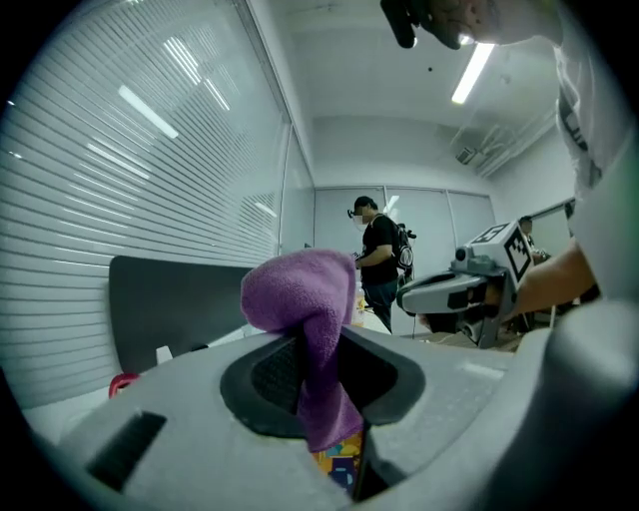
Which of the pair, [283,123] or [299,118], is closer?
[283,123]

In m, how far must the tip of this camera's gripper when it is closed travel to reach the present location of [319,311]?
0.030

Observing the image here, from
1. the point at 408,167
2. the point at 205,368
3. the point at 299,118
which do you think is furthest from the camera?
the point at 408,167

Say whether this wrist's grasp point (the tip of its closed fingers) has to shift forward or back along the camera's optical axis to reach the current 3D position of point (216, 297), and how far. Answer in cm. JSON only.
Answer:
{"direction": "forward", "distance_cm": 29.6}

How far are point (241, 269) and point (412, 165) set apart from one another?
3104mm

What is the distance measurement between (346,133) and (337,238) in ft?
6.663

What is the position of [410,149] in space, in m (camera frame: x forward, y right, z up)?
(2.240, 1.716, 1.967)

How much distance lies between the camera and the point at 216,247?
0.449 m

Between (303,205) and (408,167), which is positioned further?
(408,167)

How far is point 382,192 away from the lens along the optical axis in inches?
91.16

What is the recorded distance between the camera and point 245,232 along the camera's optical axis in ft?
2.057

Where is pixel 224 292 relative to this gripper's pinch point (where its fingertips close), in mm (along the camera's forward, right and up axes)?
(335, -326, -79)

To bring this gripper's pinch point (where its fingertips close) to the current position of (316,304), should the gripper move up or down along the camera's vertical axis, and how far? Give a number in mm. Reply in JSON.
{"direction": "up", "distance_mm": 22}

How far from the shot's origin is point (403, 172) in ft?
7.412

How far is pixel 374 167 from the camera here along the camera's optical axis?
7.591ft

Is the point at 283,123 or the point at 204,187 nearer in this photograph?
the point at 204,187

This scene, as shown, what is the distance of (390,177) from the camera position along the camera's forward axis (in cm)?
228.4

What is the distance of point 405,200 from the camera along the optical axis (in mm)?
2268

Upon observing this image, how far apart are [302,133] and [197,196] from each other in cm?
170.2

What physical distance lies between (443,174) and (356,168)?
5.641 feet

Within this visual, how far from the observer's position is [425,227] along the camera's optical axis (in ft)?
7.263

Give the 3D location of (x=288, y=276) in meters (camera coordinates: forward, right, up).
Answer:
(0.099, -0.021, -0.016)

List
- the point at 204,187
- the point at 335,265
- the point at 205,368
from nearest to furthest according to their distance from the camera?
the point at 205,368, the point at 335,265, the point at 204,187

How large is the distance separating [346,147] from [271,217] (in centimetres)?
237.9

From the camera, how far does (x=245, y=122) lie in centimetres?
55.3

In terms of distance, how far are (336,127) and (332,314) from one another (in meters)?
3.386

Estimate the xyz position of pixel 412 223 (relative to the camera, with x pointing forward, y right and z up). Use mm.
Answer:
(2241, 1547, 506)
